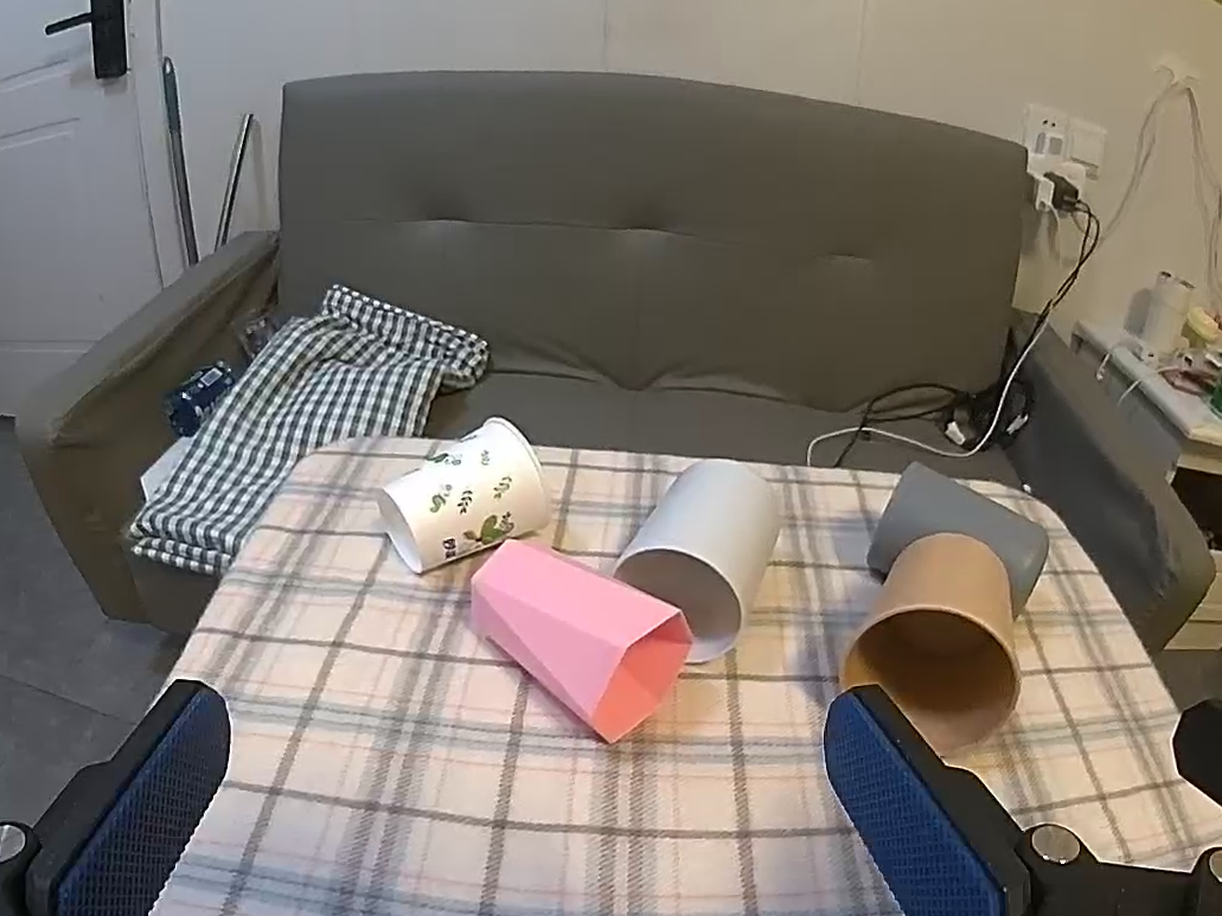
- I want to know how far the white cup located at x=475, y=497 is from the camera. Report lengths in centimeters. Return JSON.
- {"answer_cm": 39.7}
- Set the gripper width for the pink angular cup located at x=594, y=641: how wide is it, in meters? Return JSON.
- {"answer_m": 0.057}
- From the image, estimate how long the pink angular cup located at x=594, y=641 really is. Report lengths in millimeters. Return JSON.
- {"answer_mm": 109}
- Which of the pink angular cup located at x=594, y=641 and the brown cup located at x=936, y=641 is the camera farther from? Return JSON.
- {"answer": "brown cup"}
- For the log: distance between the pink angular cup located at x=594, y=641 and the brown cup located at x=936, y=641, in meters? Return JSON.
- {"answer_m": 0.210}
